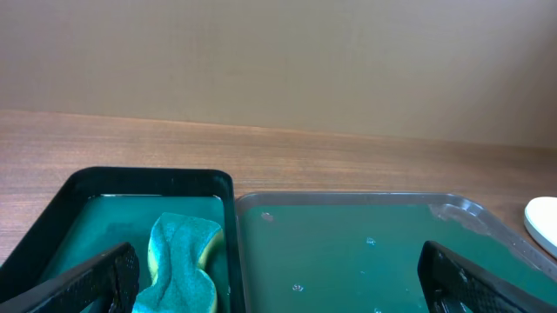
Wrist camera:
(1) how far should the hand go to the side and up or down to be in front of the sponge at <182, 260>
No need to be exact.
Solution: Left: 3 inches and down: 5 inches.
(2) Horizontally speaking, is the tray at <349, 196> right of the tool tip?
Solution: Yes.
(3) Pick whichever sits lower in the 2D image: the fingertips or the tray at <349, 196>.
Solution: The fingertips.
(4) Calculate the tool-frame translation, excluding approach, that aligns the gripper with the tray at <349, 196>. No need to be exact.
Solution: Right: 4 inches and down: 7 inches.
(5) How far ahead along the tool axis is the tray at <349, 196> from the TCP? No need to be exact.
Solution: 11 inches.
